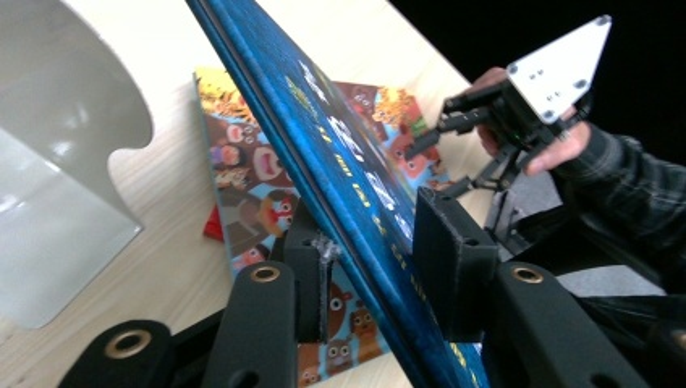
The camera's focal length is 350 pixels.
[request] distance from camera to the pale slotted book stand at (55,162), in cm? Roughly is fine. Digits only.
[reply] 24
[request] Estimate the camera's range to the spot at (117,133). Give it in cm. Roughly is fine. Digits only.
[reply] 17
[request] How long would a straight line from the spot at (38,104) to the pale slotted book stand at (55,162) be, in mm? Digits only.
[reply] 74
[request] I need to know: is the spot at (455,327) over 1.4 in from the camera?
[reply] yes
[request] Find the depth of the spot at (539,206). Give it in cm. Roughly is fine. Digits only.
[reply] 174
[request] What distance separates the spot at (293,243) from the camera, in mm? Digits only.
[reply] 77
